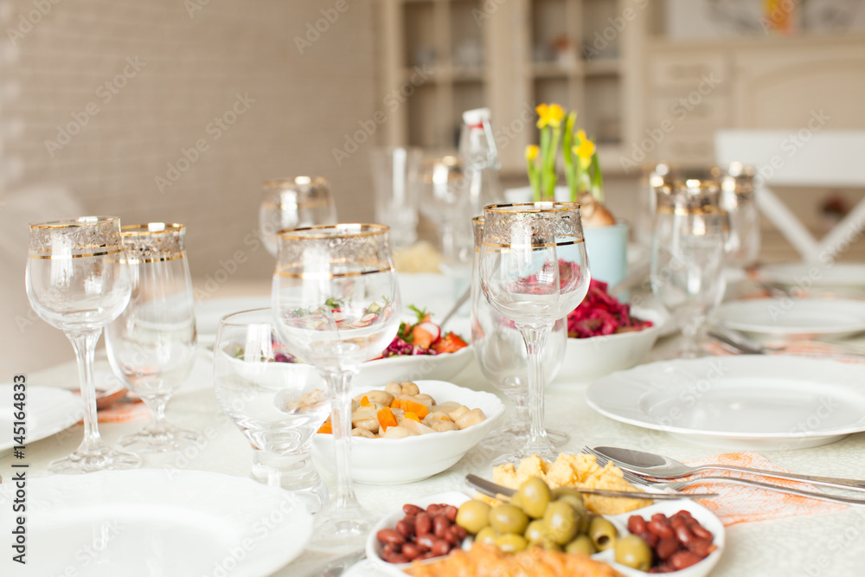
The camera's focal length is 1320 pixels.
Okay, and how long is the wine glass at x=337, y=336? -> 7.2 inches, roughly.
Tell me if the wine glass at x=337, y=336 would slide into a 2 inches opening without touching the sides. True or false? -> False
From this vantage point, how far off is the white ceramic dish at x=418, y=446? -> Close to 32.6 inches.
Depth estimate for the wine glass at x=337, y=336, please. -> I'd estimate 29.8 inches.
